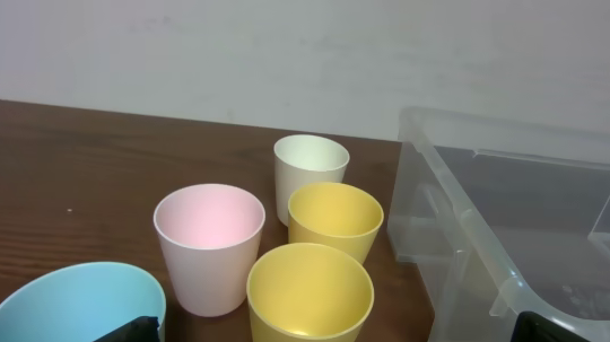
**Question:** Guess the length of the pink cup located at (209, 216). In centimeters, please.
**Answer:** Approximately 9.7 cm.

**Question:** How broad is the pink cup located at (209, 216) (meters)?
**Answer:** Around 0.066 m across.

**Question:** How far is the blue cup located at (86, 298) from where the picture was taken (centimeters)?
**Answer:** About 20.8 cm from the camera.

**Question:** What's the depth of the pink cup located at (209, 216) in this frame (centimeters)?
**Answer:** Close to 29.4 cm.

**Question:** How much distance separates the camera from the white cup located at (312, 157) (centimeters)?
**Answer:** 39.0 cm.

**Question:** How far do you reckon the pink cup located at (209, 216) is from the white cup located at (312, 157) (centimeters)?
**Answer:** Just about 13.7 cm.

